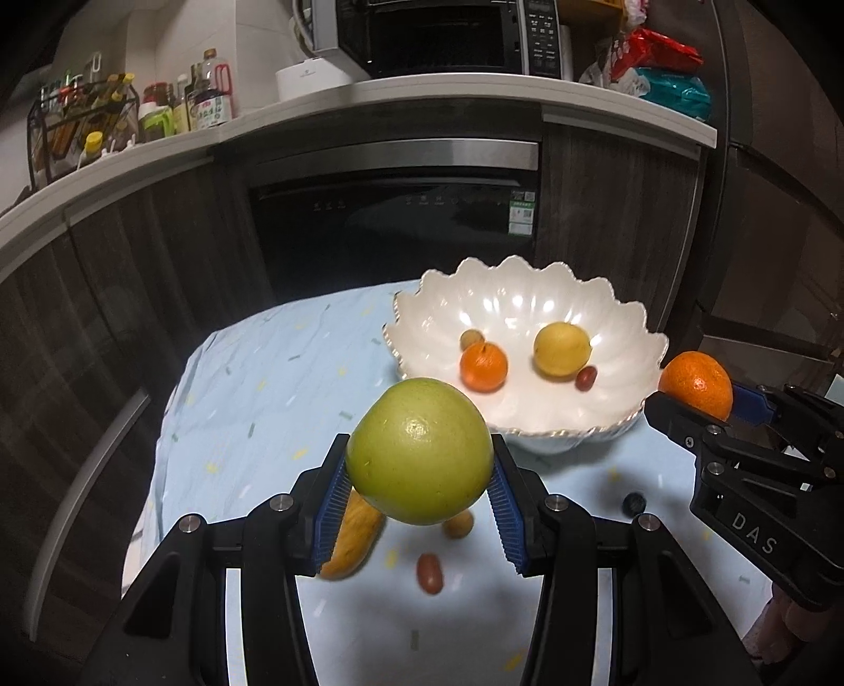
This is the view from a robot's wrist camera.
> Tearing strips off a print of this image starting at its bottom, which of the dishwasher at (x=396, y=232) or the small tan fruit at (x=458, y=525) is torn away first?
the small tan fruit
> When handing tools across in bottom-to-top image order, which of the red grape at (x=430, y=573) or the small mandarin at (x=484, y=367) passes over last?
the small mandarin
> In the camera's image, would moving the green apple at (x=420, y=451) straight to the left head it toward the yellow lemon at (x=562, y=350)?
no
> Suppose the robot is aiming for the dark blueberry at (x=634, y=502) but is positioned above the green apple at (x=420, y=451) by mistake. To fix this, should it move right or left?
right
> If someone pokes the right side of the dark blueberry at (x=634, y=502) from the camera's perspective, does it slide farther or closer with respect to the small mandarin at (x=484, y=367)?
closer
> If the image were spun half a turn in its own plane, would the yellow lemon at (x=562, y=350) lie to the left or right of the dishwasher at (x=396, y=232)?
left
